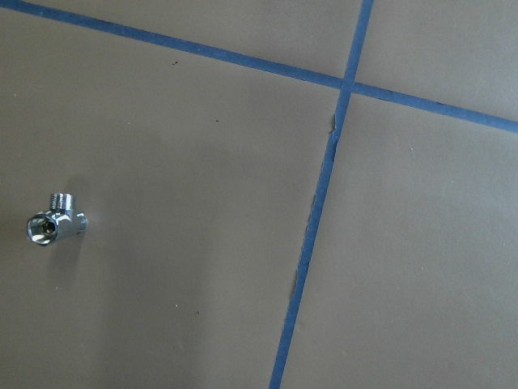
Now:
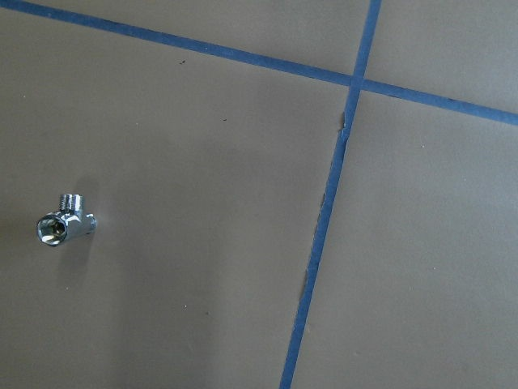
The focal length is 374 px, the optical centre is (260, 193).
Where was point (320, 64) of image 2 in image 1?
[311, 67]
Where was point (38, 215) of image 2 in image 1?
[28, 215]
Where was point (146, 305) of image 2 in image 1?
[136, 305]
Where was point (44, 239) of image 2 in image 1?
[34, 238]
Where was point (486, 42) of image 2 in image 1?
[474, 47]
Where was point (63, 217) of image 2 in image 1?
[53, 216]
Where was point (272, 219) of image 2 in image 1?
[263, 219]
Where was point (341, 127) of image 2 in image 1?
[332, 129]
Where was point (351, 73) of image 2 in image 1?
[342, 76]
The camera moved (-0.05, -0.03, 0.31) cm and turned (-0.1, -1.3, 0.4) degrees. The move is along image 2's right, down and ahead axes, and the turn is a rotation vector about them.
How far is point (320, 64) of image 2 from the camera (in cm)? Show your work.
Same point in image 1: (311, 67)
Lens distortion: small
Without the rotation = (311, 67) rotated by (0.1, 1.3, -0.4) degrees = (319, 65)
Disparity in x = 319 − 320 = -1 px, too small to triangulate
Depth by eye ≈ 34.3 cm
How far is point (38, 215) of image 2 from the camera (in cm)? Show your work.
Same point in image 1: (28, 215)
Lens distortion: small
Without the rotation = (28, 215) rotated by (0.1, 1.3, -0.4) degrees = (40, 216)
Disparity in x = 40 − 38 = 2 px, too small to triangulate
Depth by eye ≈ 34.3 cm
